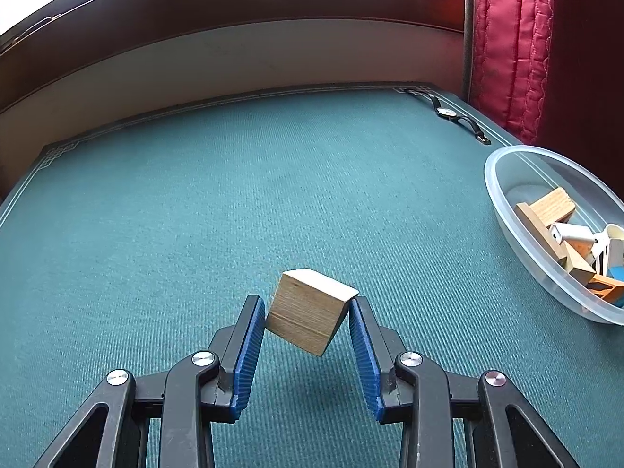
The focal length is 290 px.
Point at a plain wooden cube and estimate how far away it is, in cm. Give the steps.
Pixel: (309, 313)
Endpoints: (288, 342), (324, 275)
Apparent size = √((324 - 288)² + (342 - 275)²) = 76 px
True size ≈ 3.3 cm
Depth = focal length × true size / apparent size = 290 × 3.3 / 76 = 12.6 cm
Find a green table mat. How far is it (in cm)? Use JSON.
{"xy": [162, 215], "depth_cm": 22.9}
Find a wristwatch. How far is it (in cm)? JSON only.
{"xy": [446, 111], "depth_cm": 37.5}
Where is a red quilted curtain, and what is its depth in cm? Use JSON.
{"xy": [513, 25], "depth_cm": 26.9}
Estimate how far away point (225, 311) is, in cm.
16.5
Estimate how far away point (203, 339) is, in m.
0.151
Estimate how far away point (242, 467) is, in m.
0.100
